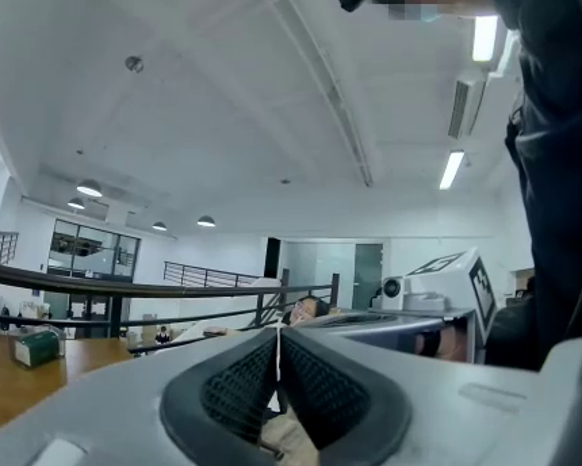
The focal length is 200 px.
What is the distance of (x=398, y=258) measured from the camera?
14.572ft

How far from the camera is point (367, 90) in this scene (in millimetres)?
2308

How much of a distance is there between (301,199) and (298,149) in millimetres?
1758

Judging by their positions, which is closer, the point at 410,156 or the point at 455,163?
the point at 455,163

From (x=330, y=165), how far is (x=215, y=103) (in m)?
2.753

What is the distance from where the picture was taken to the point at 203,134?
358.0cm

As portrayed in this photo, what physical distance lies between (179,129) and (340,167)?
3.516 metres

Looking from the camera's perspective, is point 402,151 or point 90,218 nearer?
point 402,151

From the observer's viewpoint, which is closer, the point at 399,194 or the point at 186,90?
the point at 186,90

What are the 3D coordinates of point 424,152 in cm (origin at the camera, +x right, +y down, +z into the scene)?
(252.7, -150.7, 335.5)

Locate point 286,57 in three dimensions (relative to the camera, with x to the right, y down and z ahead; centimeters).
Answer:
(-3.5, -213.9, 203.4)

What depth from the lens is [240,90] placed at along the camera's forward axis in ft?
8.394

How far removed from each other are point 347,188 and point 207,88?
3.840 metres

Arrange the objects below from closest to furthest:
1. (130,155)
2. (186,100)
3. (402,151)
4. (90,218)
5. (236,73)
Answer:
(236,73), (186,100), (402,151), (130,155), (90,218)

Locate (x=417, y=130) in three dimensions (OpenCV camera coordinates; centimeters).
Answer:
(208.2, -165.9, 285.9)

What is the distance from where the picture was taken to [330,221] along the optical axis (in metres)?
5.190

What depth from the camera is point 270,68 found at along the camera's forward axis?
2.207 m

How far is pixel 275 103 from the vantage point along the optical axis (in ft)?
9.287

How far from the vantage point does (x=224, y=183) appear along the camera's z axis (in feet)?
18.811

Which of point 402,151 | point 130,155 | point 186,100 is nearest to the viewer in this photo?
point 186,100

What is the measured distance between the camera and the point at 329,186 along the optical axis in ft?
17.312

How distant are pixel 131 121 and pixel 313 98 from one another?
3.398 meters

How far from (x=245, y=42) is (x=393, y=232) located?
4542 mm
